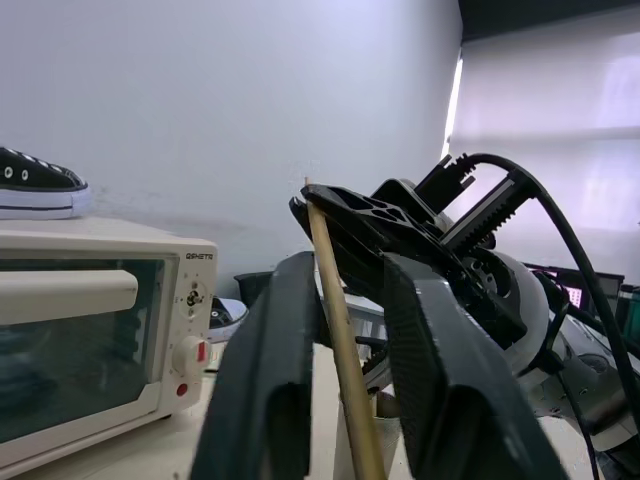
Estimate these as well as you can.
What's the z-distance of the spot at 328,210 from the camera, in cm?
Roughly 13.4cm.
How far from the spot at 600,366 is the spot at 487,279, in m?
Roughly 0.105m.
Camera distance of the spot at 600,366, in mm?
Roughly 225mm.
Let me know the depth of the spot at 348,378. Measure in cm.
Roughly 8.4cm.
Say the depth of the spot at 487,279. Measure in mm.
Roughly 188mm.
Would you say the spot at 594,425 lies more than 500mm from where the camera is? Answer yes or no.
No.
